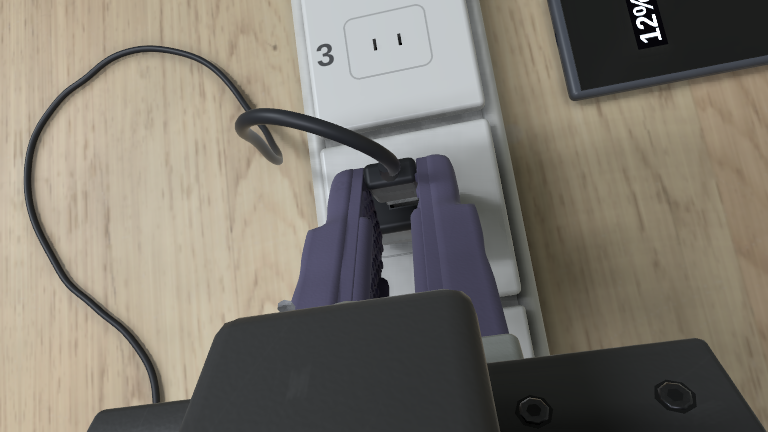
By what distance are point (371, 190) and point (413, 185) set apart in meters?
0.013

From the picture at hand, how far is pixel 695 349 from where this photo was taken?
6.7 cm

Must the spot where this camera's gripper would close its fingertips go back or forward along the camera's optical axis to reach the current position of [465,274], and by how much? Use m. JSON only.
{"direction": "back", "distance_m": 0.056}

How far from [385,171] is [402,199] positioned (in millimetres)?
38

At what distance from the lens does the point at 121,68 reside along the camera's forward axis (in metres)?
0.312

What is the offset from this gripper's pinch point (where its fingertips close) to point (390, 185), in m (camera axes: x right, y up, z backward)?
(-0.003, 0.003, 0.013)

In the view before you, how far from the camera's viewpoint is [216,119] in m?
0.296

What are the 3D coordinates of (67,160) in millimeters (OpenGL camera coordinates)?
(-200, 35, -307)

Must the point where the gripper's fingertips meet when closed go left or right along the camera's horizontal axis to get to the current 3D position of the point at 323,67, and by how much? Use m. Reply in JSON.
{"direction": "left", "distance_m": 0.035}

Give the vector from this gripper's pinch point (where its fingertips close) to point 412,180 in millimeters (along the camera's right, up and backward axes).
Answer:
(4, 5, 14)

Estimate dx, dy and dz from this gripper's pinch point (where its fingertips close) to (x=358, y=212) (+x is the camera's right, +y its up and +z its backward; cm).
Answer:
(-1.1, -0.5, 2.7)

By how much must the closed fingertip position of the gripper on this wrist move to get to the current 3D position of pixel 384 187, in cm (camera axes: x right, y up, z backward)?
(-0.4, 0.3, 1.2)

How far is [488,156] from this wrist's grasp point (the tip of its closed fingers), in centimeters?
8.5

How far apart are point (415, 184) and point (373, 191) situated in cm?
1.3

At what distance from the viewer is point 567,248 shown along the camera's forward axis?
0.831ft

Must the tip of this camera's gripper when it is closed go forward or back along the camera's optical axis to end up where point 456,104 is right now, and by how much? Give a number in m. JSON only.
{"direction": "forward", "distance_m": 0.075}

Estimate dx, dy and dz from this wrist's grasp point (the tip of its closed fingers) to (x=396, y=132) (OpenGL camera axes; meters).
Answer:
(0.002, 0.036, -0.087)

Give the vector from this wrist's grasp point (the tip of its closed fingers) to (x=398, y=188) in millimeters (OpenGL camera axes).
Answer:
(0, 3, 9)

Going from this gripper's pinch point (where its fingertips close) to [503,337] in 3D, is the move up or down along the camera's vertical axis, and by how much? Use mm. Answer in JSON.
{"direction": "down", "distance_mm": 27}

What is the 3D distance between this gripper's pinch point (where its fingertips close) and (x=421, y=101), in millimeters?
94
